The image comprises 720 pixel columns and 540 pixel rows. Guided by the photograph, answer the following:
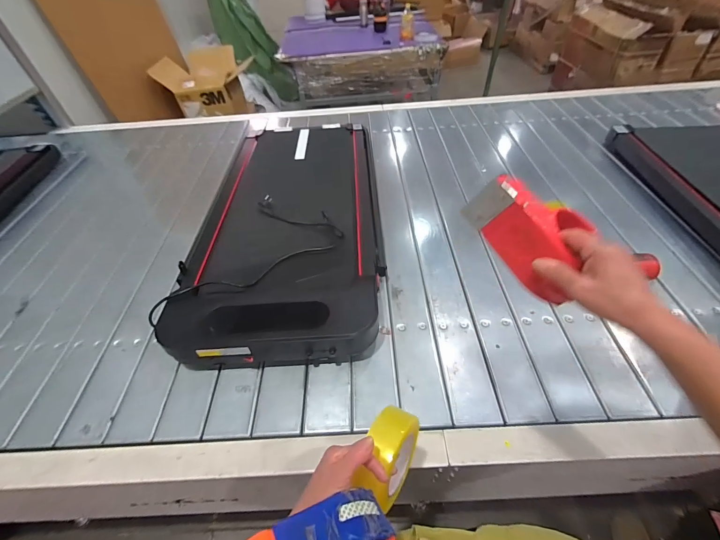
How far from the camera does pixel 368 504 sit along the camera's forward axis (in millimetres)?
346

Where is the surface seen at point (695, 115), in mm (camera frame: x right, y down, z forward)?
(1552, -715, 1513)

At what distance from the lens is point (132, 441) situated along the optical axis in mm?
665

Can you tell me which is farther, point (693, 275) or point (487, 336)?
point (693, 275)

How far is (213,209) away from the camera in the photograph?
1.109 metres

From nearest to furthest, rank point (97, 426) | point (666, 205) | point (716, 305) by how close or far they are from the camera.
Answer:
point (97, 426) < point (716, 305) < point (666, 205)

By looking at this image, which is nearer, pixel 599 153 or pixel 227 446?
pixel 227 446

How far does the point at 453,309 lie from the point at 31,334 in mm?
1112

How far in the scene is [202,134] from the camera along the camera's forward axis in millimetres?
1717

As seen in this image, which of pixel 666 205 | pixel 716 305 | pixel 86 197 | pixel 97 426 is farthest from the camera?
pixel 86 197

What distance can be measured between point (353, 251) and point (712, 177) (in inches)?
57.59

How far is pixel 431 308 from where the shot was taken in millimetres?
841

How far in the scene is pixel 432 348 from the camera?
76.3cm

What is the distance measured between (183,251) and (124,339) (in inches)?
12.43

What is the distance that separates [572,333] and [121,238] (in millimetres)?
1458

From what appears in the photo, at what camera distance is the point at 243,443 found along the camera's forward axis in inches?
25.36

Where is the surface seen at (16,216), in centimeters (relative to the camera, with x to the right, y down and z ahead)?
(-128.7, -19.9, 122.6)

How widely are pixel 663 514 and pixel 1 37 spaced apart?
11.020ft

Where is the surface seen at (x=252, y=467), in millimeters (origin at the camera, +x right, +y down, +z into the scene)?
(-204, 373, 619)

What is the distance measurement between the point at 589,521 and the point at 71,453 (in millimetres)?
1492

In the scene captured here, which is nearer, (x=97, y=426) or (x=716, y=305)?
(x=97, y=426)

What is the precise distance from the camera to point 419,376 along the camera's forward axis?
0.718m

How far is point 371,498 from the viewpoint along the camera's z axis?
0.356m
